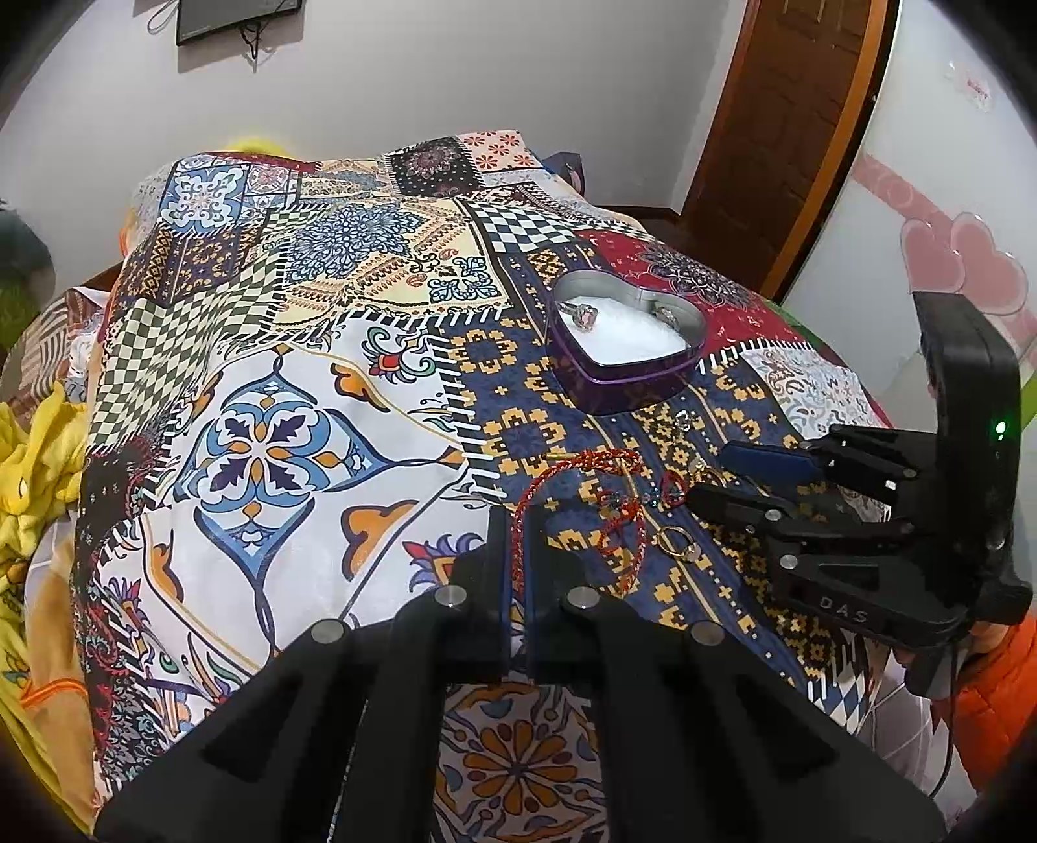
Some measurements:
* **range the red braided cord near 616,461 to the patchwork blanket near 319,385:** 6.1 inches.
